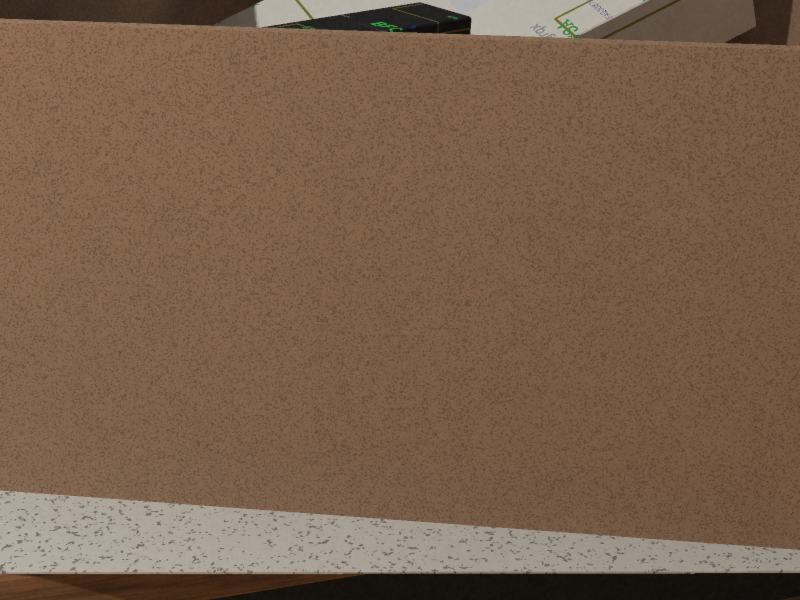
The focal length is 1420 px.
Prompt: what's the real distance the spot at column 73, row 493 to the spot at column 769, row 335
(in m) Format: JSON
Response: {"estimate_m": 0.321}

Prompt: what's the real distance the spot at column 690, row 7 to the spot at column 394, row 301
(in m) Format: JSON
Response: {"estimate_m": 0.324}

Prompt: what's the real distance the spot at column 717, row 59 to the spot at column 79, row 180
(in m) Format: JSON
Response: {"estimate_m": 0.264}

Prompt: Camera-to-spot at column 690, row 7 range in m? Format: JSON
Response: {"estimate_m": 0.816}

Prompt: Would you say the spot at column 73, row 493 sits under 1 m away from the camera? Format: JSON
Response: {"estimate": true}

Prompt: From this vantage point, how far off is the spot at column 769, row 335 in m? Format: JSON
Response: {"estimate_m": 0.582}

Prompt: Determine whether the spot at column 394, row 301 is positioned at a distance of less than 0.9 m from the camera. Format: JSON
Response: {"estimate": true}

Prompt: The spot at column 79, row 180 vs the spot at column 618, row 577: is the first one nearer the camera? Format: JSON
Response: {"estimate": true}

